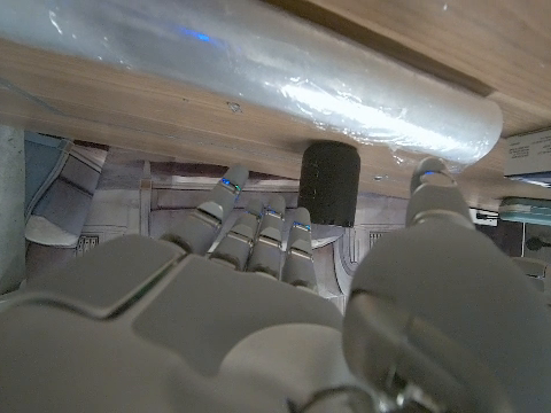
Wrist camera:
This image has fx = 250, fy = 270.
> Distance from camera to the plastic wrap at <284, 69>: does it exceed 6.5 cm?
Yes
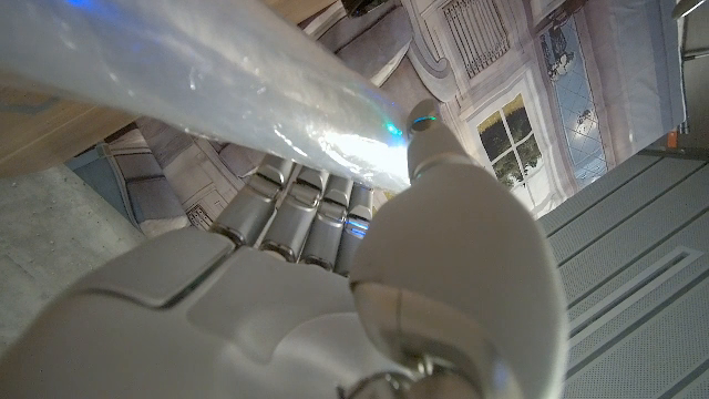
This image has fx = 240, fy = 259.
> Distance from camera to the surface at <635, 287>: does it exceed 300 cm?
No
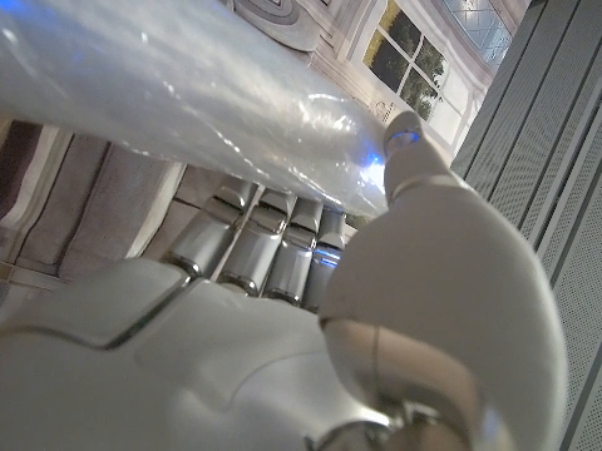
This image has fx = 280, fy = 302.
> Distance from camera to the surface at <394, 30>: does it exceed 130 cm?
No
